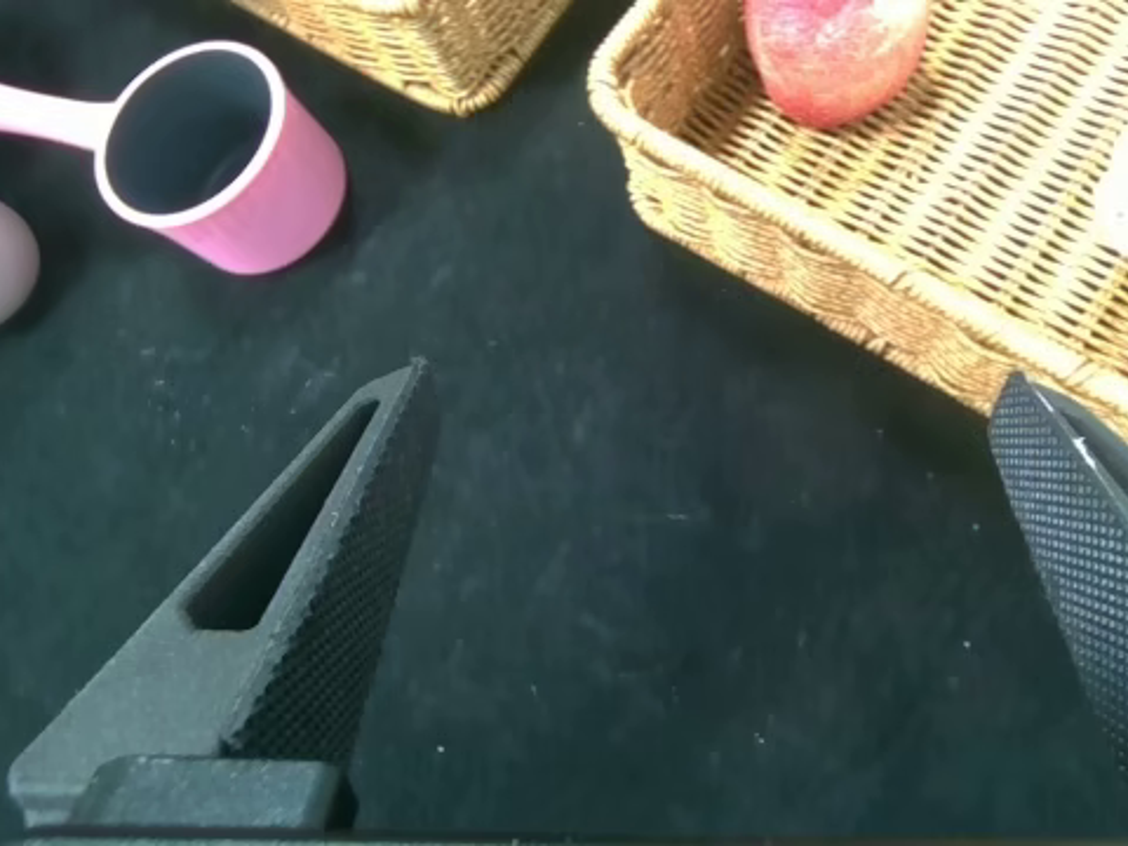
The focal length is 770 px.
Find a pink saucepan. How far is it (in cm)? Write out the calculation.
Pixel: (217, 156)
Endpoints: (112, 208), (193, 46)
Size in the image = √((193 − 112)² + (208 − 46)²) = 181 px
True size ≈ 7.8 cm
Distance from the camera = focal length × true size ÷ size in the image = 770 × 7.8 ÷ 181 = 33.2 cm
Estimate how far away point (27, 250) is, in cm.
36.7
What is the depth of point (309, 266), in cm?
34.9
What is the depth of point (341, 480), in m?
0.095
